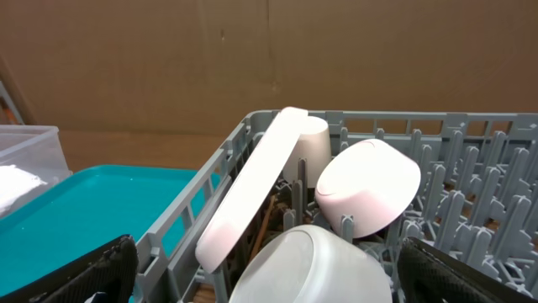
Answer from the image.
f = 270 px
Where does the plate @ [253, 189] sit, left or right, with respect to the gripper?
left

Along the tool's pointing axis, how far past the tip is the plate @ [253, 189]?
9.8 cm

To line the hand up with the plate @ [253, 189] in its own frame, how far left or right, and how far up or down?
1.0 cm left, then 3.8 cm down

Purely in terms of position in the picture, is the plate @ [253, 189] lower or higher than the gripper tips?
higher

